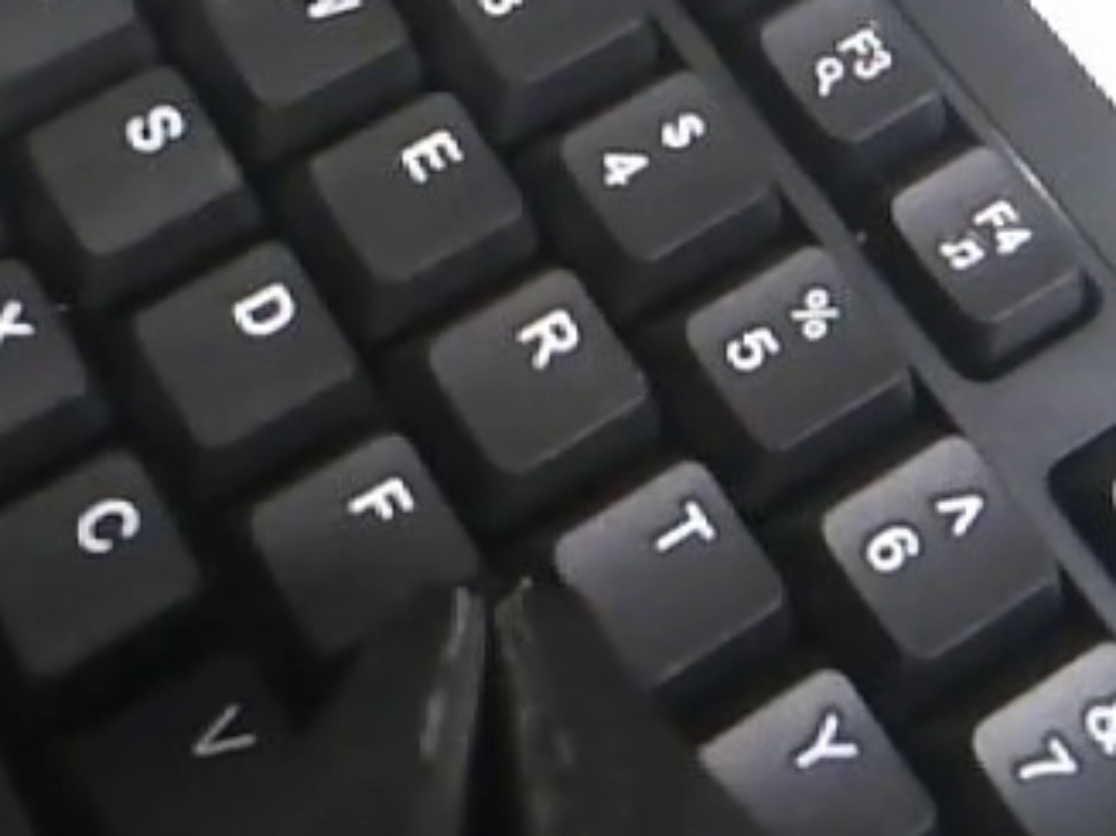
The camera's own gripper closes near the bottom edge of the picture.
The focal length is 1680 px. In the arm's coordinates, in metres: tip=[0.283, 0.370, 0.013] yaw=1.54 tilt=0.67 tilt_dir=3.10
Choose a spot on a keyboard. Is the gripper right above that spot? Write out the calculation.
Keyboard: at (233, 192)
Spot straight below the gripper: (484, 798)
Offset right in the image ~ -0.021 m
Offset up in the image ~ 0.048 m
Image right, in the arm's axes = (cos(yaw), sin(yaw)) = (cos(1.54), sin(1.54)) = (0.031, 1.000)
Image up, in the arm's axes = (-sin(yaw), cos(yaw)) = (-1.000, 0.031)
Move = offset right * image right + offset up * image up = -0.021 * (0.031, 1.000) + 0.048 * (-1.000, 0.031) = (-0.049, -0.020) m
Goal = tip + move = (0.283, 0.370) + (-0.049, -0.020) = (0.234, 0.350) m
Distance to move = sqrt((-0.049)**2 + (-0.020)**2) = 0.053 m
Lined up (within 0.02 m)? 0.053 >= 0.02, so no
